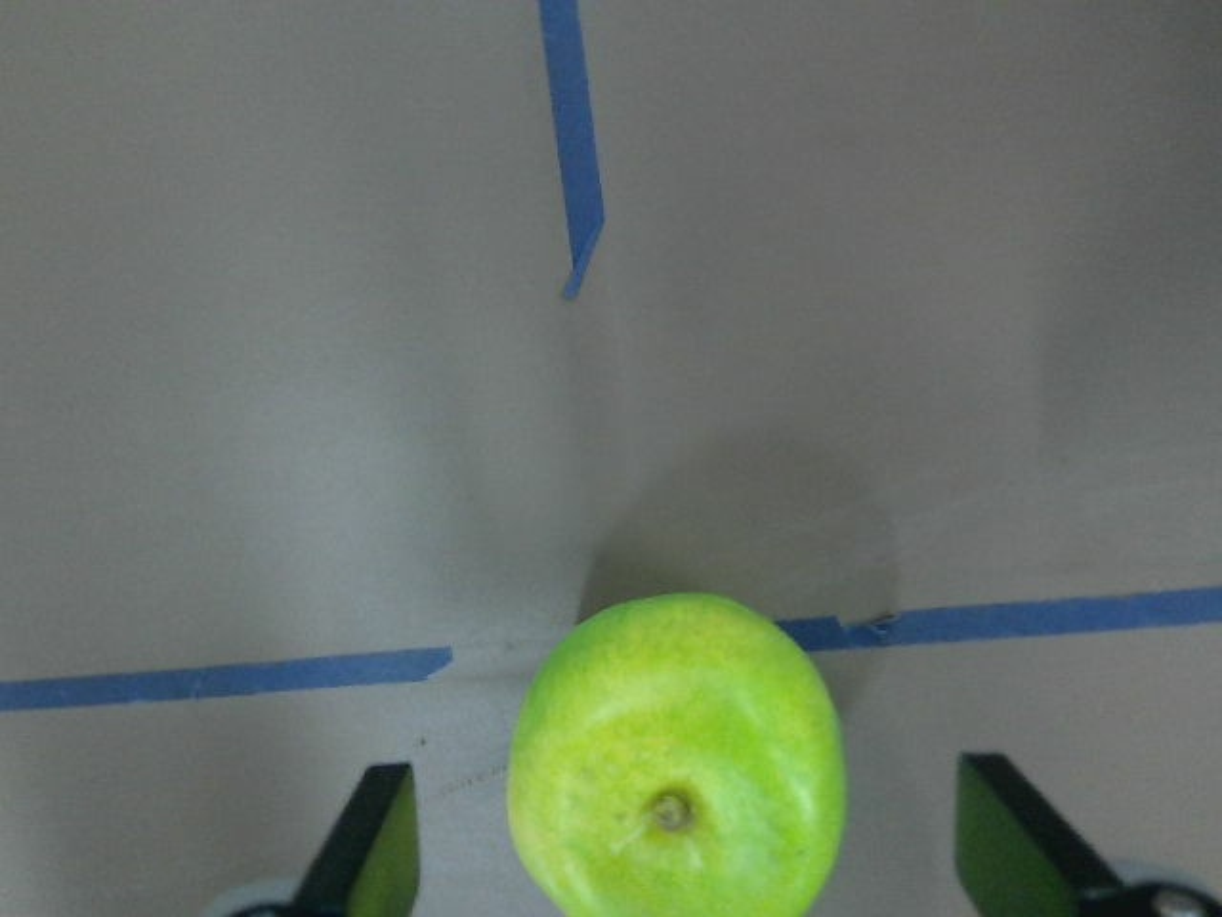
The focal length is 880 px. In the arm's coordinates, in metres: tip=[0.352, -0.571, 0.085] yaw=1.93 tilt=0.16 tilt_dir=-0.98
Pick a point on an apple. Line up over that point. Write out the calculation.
Apple: pixel (676, 767)
Going straight down, the gripper lands at: (693, 712)
Gap right in the image ≈ -0.003 m
Gap up in the image ≈ -0.012 m
Image right, in the arm's axes = (cos(yaw), sin(yaw)) = (cos(1.93), sin(1.93)) = (-0.352, 0.936)
Image up, in the arm's axes = (-sin(yaw), cos(yaw)) = (-0.936, -0.352)
Move = gap right · image right + gap up · image up = -0.003 · (-0.352, 0.936) + (-0.012) · (-0.936, -0.352) = (0.012, 0.001) m
New position = tip + move = (0.352, -0.571) + (0.012, 0.001) = (0.364, -0.570) m
Distance to move = √(0.012² + 0.001²) = 0.012 m
Lined up to begin with (within 0.02 m)? 0.012 < 0.02, so yes
